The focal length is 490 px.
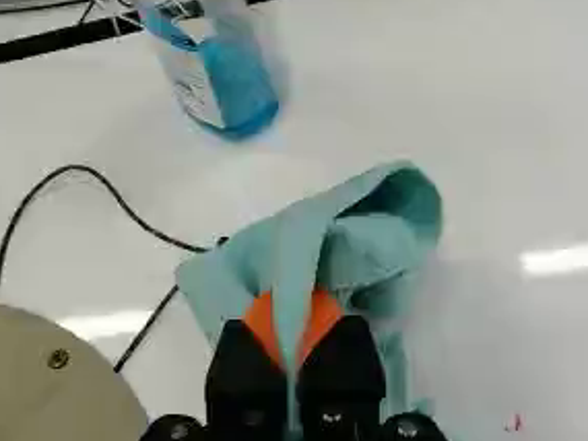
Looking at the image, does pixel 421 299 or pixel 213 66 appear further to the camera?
pixel 213 66

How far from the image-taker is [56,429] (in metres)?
0.283

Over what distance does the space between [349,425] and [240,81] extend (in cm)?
27.7

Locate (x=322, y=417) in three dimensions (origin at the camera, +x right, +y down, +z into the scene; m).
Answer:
(0.008, 0.051, 0.127)

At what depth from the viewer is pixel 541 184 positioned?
0.326 metres

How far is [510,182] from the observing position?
0.331 metres

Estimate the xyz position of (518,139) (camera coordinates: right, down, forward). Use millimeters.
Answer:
(158, -57, 347)

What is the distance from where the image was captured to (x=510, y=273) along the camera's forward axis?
298mm

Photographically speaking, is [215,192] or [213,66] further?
[215,192]

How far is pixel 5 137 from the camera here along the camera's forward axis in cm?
44.3

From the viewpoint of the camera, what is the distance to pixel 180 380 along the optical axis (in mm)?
299

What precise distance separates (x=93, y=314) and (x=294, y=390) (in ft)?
0.803

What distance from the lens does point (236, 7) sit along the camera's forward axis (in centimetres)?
32.0

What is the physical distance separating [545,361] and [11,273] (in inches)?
14.25

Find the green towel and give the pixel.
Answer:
[366,246]

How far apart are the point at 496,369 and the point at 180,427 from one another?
0.205 meters

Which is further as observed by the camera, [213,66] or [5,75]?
[5,75]

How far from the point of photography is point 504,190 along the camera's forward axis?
328mm
